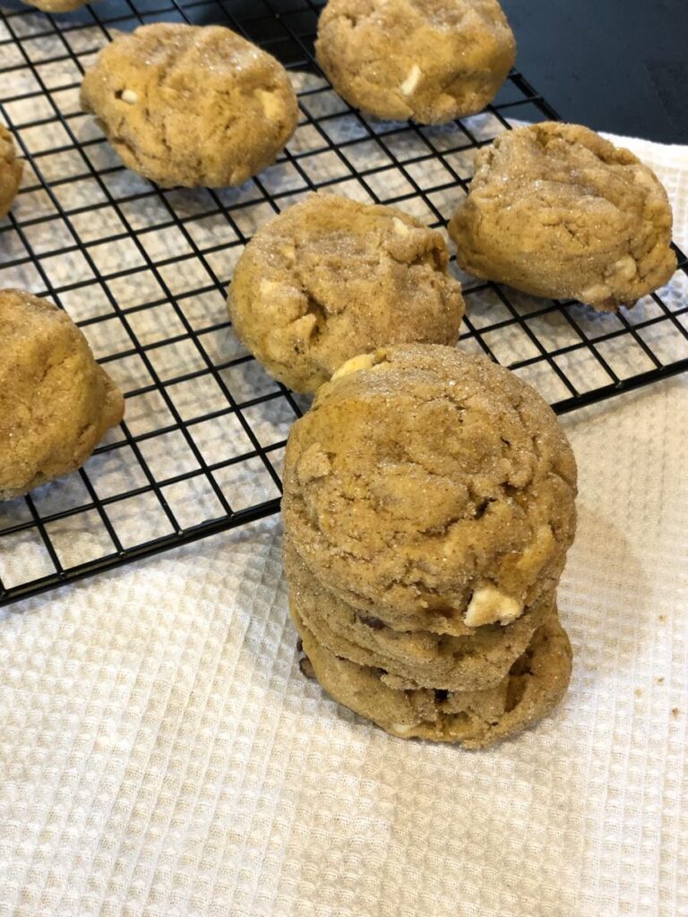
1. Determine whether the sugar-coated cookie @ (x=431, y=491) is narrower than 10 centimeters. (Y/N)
Y.
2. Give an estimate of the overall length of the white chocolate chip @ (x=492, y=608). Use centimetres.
Roughly 1.3 centimeters.
